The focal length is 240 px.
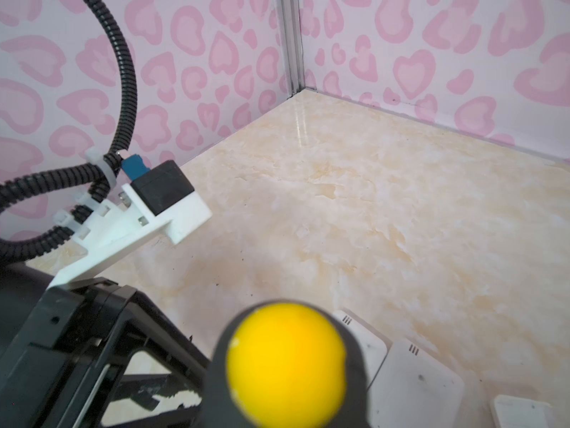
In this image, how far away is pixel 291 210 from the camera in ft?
1.128

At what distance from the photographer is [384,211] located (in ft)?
1.039

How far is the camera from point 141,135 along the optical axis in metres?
0.472

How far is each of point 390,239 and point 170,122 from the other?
471mm

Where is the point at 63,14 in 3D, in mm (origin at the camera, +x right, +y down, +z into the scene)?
(-321, -270, 338)

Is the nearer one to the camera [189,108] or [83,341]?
[83,341]

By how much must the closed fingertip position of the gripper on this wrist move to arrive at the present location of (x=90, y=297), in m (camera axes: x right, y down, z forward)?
(-0.093, -0.012, 0.021)

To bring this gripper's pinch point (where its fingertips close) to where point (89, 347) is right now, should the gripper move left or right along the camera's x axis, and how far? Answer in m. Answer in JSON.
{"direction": "left", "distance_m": 0.086}

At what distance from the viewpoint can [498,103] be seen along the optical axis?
368mm

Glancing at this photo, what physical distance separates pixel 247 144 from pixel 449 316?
0.401 meters

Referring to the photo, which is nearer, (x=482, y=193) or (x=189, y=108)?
(x=482, y=193)

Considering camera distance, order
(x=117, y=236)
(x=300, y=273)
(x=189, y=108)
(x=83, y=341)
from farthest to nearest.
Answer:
1. (x=189, y=108)
2. (x=300, y=273)
3. (x=117, y=236)
4. (x=83, y=341)

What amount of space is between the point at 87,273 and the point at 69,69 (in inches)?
16.45

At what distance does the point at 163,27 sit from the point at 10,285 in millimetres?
470

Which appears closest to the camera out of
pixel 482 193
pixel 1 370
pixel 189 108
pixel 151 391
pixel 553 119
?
pixel 1 370

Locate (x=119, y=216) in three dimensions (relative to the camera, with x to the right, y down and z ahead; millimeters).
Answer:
(-101, 2, 142)

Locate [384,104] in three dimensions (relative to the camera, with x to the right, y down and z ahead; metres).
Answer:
(0.206, -0.211, 0.501)

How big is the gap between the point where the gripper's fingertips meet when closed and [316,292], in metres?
0.174

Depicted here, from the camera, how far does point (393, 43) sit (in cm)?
43.0

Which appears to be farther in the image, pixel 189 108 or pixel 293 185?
pixel 189 108

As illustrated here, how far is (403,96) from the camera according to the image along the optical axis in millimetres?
465

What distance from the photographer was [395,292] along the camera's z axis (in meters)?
0.249

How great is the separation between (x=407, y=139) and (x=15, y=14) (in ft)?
1.922

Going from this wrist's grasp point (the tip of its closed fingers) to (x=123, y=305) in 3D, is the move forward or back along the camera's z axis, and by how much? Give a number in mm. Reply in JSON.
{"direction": "forward", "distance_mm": 26}

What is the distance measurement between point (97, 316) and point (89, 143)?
0.437m

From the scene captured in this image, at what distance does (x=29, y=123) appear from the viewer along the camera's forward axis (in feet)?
1.189

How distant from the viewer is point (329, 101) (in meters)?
0.529
